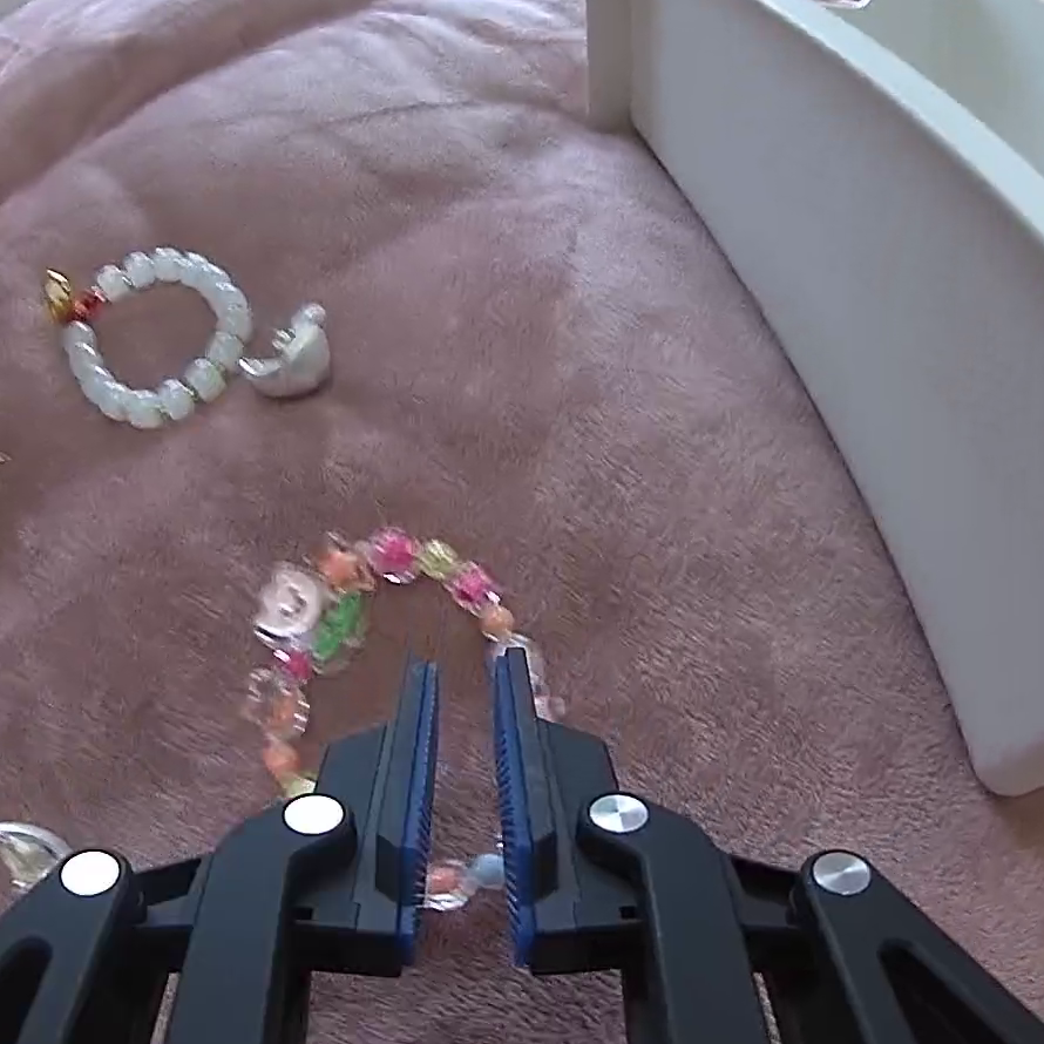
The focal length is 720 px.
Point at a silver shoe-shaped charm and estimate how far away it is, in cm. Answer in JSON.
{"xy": [296, 367], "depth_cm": 18.9}
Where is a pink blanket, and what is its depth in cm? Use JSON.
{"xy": [329, 87], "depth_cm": 26.6}
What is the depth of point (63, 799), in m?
0.137
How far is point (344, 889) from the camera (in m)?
0.069
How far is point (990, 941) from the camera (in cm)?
9.6
